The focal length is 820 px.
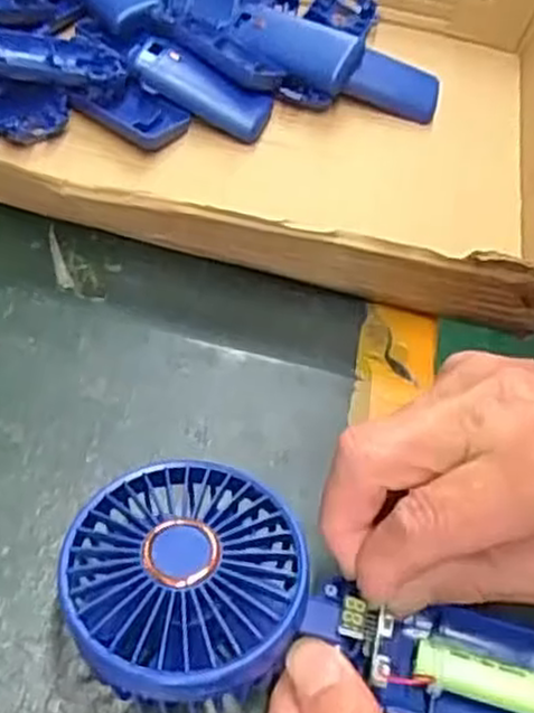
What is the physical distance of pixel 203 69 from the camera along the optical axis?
1.630 feet

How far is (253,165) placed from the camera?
1.681 ft

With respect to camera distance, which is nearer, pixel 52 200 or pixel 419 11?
pixel 52 200

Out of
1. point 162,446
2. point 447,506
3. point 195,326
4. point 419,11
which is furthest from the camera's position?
point 419,11

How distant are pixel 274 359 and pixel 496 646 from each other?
6.45 inches

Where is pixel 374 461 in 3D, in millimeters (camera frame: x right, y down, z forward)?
(33, 33, 272)

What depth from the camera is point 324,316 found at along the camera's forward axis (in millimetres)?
439

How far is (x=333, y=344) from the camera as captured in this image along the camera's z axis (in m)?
0.426

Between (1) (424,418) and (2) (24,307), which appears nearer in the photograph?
(1) (424,418)

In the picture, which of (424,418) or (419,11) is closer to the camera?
(424,418)

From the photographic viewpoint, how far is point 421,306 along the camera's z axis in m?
0.438

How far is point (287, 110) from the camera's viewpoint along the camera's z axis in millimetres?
521

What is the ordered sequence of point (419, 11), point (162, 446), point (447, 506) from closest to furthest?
point (447, 506)
point (162, 446)
point (419, 11)

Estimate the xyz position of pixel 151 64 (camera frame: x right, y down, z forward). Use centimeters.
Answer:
(-7.1, -18.1, 49.1)

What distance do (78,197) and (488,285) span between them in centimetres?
20.6

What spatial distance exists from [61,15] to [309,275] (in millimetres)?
256

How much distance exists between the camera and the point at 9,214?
434 millimetres

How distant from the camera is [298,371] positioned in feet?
1.341

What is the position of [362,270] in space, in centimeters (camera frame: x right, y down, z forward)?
(4.6, -4.4, 42.0)

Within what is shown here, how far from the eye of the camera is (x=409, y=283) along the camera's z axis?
0.423m

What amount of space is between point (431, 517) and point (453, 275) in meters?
0.177

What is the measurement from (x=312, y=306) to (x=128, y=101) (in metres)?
0.178

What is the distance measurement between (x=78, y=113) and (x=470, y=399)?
31.4 centimetres
